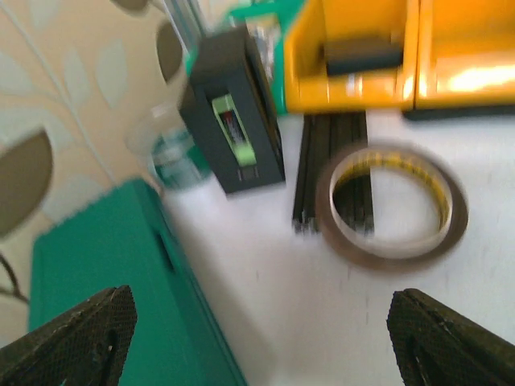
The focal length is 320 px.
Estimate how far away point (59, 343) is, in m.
0.062
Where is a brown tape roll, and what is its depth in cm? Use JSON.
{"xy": [358, 157], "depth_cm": 23.4}
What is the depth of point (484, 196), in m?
0.231
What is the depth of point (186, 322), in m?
0.186
